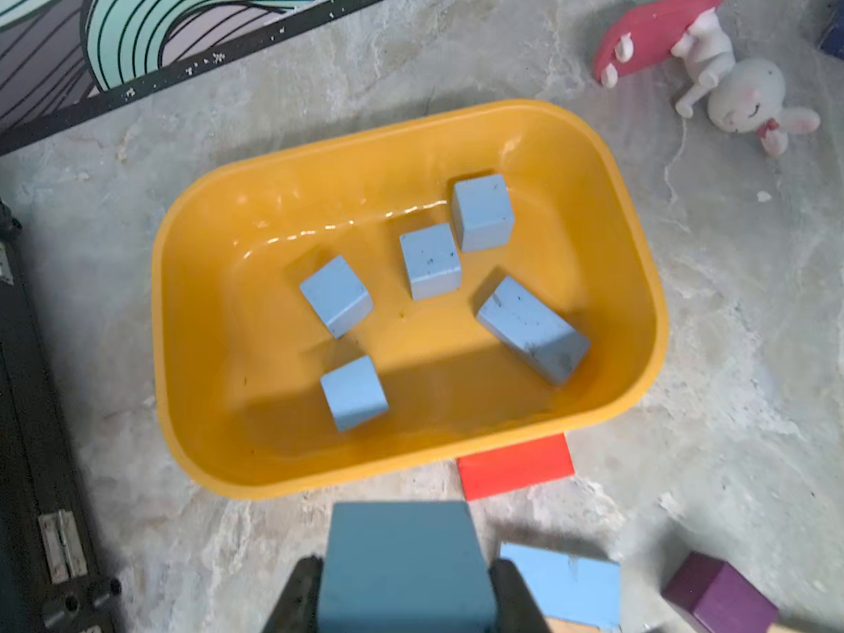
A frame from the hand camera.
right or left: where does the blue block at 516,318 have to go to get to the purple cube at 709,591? right
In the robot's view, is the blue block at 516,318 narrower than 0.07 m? Yep.
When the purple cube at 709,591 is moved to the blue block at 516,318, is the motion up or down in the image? up
